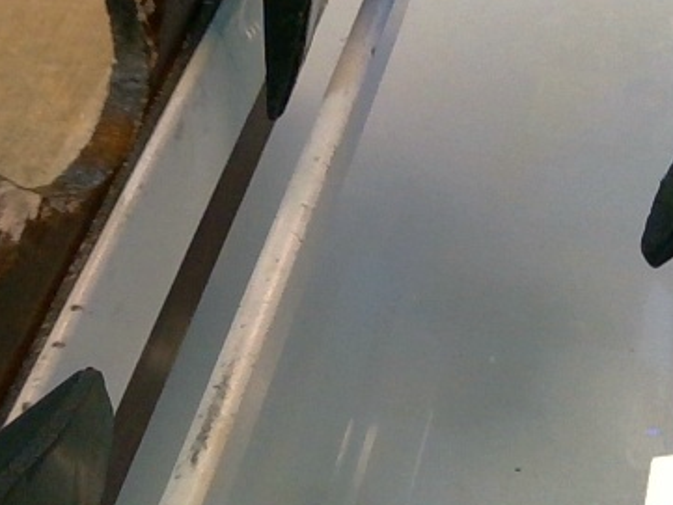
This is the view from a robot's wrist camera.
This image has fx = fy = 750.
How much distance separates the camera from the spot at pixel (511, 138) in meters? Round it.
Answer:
0.34 m.
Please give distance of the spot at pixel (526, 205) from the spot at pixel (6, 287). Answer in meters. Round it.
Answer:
0.25 m.
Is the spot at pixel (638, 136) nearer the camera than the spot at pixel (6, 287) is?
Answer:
No.
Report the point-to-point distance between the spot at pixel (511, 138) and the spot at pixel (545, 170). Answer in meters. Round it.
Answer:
0.02 m.
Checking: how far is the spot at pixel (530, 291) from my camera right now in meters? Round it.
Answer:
0.30 m.
